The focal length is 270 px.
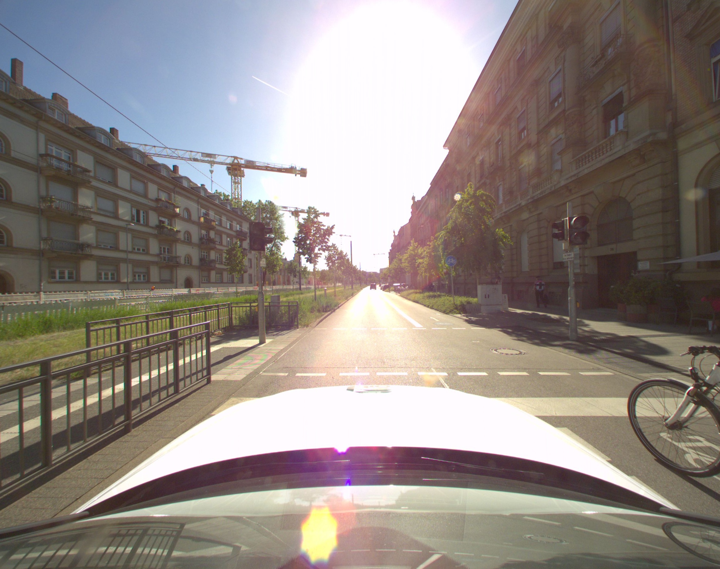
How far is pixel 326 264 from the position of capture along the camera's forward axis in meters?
26.7

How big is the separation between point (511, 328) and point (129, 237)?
3581 centimetres

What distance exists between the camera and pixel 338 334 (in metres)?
8.45

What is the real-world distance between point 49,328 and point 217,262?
37.0 m

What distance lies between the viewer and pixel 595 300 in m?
12.9

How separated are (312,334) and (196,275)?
38029 millimetres

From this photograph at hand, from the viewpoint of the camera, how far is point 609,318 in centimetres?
1004

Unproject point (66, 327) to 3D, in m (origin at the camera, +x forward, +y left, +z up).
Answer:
(10.94, 12.14, -1.80)

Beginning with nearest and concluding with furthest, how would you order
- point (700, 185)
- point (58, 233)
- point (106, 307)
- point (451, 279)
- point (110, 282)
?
point (700, 185) < point (106, 307) < point (58, 233) < point (110, 282) < point (451, 279)

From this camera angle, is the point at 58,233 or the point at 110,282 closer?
the point at 58,233

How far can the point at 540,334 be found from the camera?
7.96m

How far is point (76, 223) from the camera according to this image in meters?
23.2

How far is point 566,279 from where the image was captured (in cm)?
1431

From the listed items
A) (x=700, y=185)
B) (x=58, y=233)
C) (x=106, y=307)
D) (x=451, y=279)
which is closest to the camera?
(x=700, y=185)

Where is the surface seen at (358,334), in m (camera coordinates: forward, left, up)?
(8.44, 0.21, -1.58)

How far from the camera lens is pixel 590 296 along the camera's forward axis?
12946 millimetres

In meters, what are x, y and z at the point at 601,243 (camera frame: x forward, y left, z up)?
(12.53, -10.98, 1.81)

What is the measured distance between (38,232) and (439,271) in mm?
32847

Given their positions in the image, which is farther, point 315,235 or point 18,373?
point 315,235

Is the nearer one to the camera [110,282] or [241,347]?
[241,347]

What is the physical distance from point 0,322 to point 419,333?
15.6m

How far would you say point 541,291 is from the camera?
47.4 feet

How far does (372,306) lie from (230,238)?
131 feet
